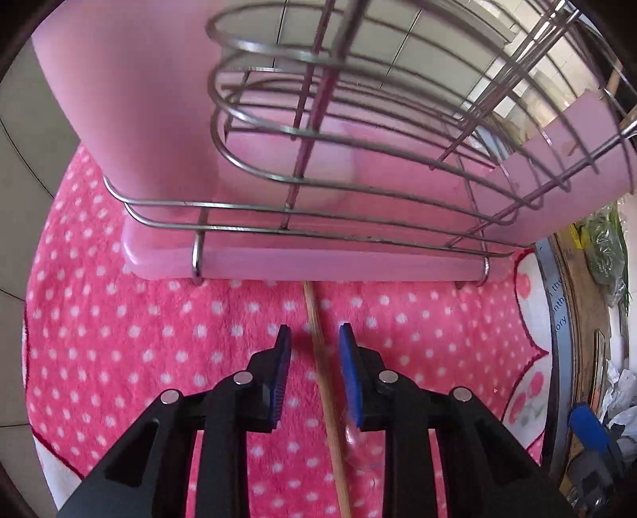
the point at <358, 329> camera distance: 14 cm.
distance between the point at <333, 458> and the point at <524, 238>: 18 cm.
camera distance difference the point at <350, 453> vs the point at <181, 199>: 3 cm.
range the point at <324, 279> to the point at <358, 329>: 4 cm.
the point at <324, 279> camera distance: 12 cm.
